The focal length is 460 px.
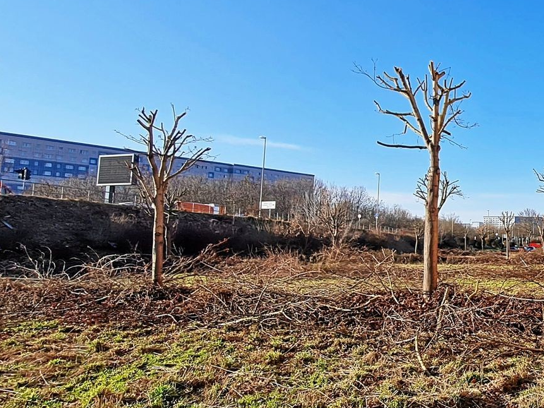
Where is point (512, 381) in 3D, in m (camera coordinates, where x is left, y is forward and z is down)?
(-2.31, 4.33, 1.70)

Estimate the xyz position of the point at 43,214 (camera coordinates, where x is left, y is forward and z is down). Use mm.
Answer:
(12717, 26019, 586)

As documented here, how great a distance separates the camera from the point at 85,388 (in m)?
4.23

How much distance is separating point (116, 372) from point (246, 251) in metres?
22.5

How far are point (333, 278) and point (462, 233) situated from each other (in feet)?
151

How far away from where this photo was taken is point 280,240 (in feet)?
103

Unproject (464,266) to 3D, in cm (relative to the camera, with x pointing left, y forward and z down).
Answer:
(-764, 1805, 248)

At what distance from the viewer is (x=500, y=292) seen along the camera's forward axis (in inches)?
315

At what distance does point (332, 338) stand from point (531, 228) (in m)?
54.8

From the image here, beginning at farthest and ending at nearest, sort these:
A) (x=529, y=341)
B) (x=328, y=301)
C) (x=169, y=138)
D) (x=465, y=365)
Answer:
(x=169, y=138)
(x=328, y=301)
(x=529, y=341)
(x=465, y=365)

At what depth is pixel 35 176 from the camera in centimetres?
7345

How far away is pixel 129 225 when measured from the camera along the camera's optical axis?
89.2 ft

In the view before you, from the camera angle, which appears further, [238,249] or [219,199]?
[219,199]

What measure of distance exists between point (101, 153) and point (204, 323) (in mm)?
78300

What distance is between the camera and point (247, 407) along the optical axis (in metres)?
3.77

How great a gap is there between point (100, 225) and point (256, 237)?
32.0ft

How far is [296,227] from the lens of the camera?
3205cm

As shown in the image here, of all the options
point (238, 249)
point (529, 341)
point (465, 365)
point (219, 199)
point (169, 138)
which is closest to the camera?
point (465, 365)

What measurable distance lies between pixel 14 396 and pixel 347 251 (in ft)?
50.0

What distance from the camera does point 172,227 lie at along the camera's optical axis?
19.0 meters

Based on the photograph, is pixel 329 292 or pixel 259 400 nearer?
pixel 259 400

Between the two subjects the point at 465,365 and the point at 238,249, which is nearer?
the point at 465,365

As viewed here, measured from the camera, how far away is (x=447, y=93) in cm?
795
